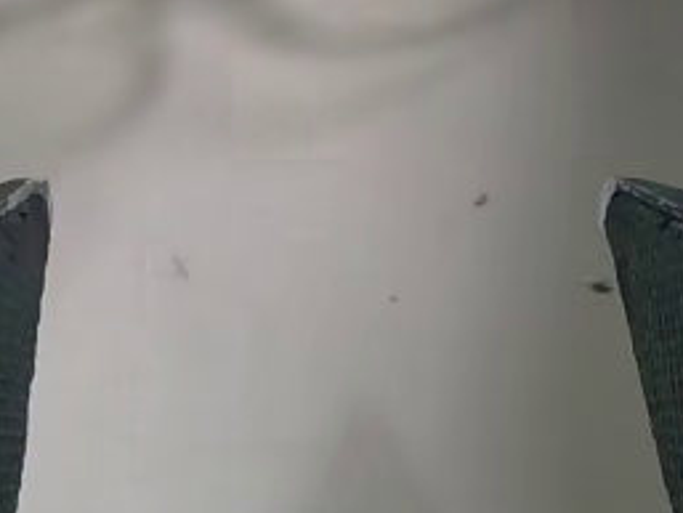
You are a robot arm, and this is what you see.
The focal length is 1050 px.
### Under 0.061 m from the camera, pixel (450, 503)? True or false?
False.

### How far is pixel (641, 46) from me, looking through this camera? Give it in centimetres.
19.9 cm.

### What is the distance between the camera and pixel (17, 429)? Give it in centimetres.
9.2 cm.

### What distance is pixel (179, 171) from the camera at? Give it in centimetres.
18.1 cm.

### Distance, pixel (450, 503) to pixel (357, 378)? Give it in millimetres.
22 mm.

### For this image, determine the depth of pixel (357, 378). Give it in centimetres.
15.5 cm.

